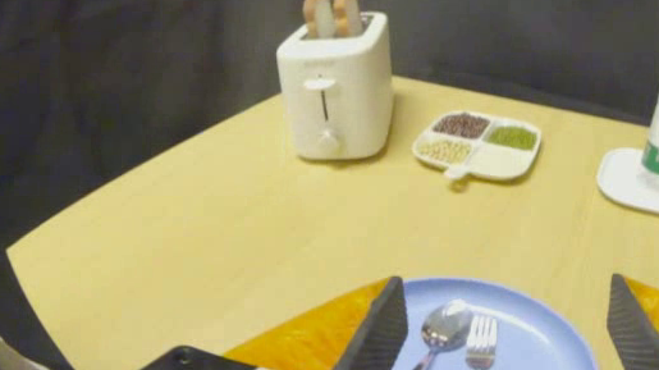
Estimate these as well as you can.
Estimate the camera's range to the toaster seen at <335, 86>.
48.4 centimetres.
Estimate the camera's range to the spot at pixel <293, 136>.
55.7 centimetres.
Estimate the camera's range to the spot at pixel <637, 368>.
8.7 centimetres.
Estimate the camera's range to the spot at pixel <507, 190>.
45.4 centimetres.
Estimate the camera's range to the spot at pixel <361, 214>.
46.1 centimetres.
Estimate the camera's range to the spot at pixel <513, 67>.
70.3 centimetres.
